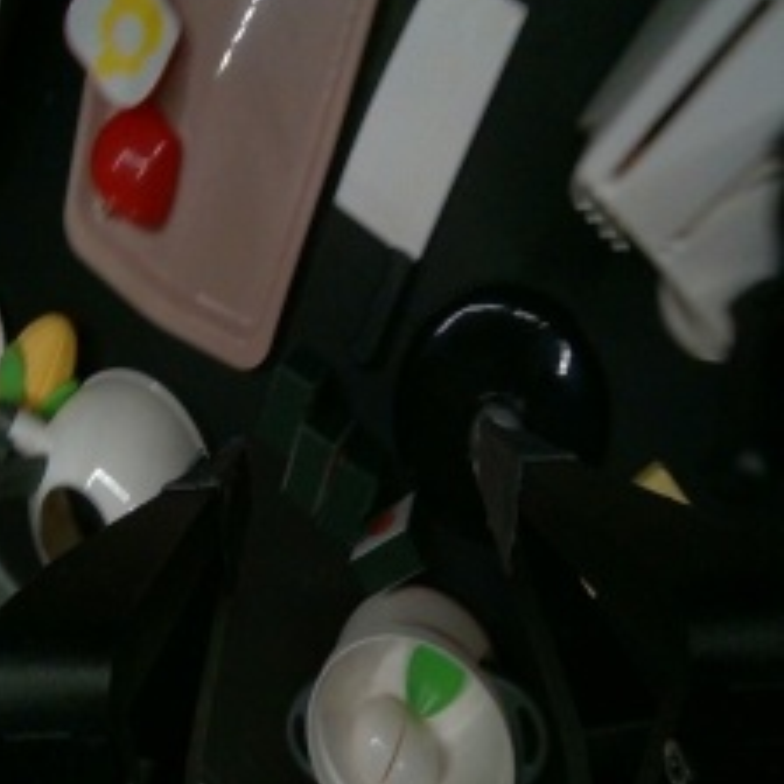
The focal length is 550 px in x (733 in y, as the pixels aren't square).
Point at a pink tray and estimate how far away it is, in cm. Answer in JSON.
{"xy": [239, 138], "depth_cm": 32.1}
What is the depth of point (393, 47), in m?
0.29
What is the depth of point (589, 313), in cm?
28.5
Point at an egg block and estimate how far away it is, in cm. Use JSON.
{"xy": [127, 29], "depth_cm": 29.8}
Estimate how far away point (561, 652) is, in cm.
10.9
